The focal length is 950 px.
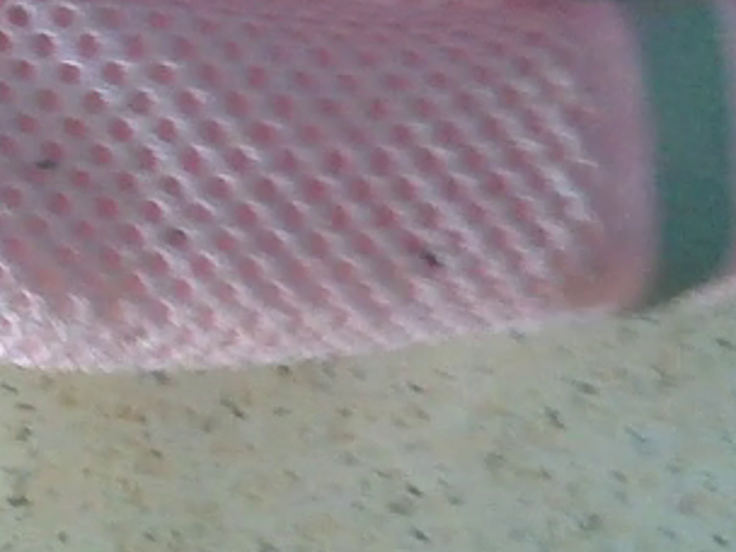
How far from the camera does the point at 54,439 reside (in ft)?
0.49

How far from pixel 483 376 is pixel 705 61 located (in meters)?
0.08

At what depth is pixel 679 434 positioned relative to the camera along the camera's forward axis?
0.17 meters

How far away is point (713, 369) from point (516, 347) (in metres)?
0.04

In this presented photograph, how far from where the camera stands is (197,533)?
0.16m

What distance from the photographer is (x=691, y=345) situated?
6.70 inches

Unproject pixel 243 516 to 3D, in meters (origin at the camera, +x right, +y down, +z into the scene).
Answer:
(-0.021, 0.041, 0.158)

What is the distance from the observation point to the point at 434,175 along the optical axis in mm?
94

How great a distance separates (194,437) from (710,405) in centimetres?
9.0

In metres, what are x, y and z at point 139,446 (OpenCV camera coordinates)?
(-0.038, 0.028, 0.152)

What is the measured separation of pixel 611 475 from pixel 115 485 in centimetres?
8.6

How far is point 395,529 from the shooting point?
16.4 centimetres

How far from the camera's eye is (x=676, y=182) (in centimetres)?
9.8

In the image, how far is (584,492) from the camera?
17.0cm

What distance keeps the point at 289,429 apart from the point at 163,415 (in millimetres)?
21

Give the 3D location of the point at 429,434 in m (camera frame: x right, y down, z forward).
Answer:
(0.010, 0.027, 0.163)

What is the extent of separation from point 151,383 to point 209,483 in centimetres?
2.0

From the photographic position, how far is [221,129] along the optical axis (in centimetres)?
9.1
